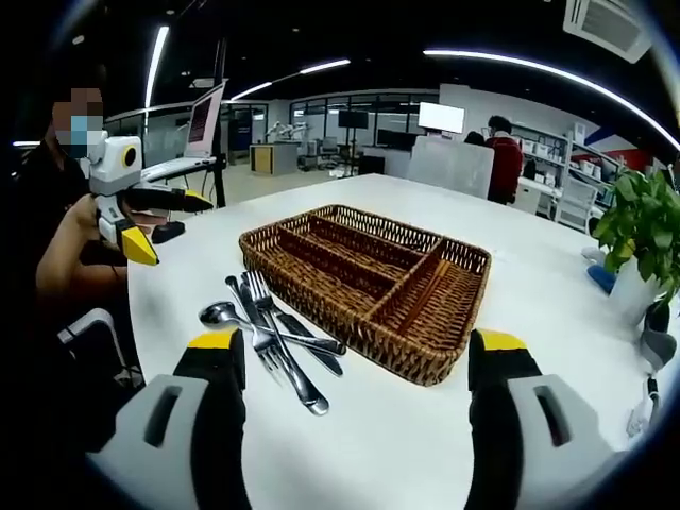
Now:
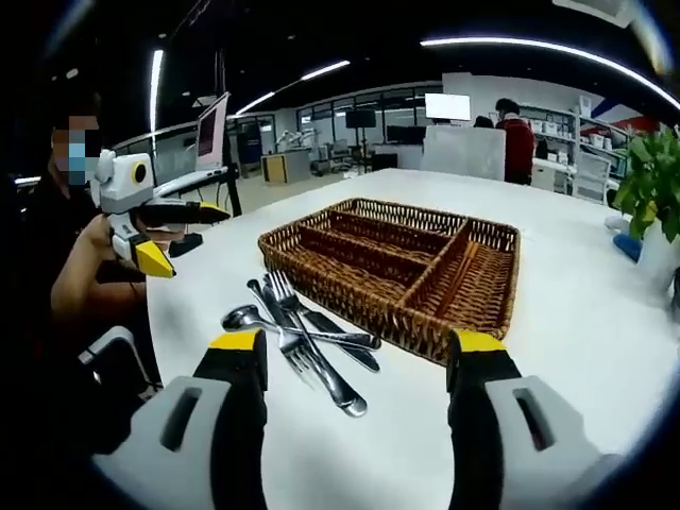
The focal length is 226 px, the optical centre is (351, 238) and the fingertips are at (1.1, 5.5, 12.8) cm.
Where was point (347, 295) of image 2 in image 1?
[319, 302]
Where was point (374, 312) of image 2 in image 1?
[342, 321]
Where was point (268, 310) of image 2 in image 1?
[244, 308]
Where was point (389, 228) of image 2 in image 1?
[365, 239]
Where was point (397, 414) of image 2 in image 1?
[357, 416]
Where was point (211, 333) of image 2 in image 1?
[190, 325]
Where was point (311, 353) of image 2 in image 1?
[281, 354]
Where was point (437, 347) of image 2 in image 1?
[396, 359]
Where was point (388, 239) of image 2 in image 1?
[363, 249]
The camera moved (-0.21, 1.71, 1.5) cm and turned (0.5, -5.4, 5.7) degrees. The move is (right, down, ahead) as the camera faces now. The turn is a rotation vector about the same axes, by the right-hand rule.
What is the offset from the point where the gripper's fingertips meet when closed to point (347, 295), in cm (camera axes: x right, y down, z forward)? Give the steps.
In image 1: (319, 302)
Lens distortion: too large to triangulate
Depth ≈ 22.7 cm
Right of the camera ≈ -0.3 cm
Down from the camera ≈ 5.9 cm
Offset = (right, down, depth) - fingertips = (-0.3, 5.9, 22.7) - (1.1, 5.5, 12.8) = (-1.4, 0.4, 9.9) cm
Between the fingers? no
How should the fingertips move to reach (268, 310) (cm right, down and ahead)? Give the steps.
In image 1: (244, 308)
Lens distortion: too large to triangulate
Depth ≈ 26.0 cm
Right of the camera ≈ -10.4 cm
Down from the camera ≈ 9.1 cm
Offset = (right, down, depth) - fingertips = (-10.4, 9.1, 26.0) - (1.1, 5.5, 12.8) = (-11.5, 3.6, 13.2) cm
Between the fingers? no
